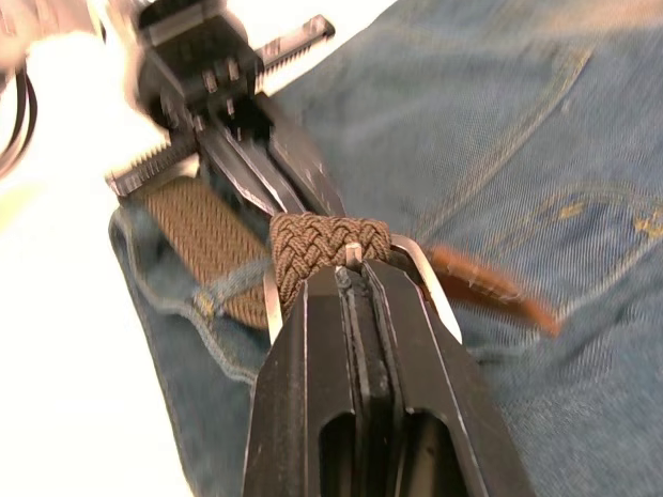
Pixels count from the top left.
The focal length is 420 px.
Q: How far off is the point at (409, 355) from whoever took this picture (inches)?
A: 2.5 in.
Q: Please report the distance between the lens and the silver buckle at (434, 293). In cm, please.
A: 9.6 cm.
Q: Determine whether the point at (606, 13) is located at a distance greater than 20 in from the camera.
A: No.
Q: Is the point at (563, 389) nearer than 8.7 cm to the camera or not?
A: No.
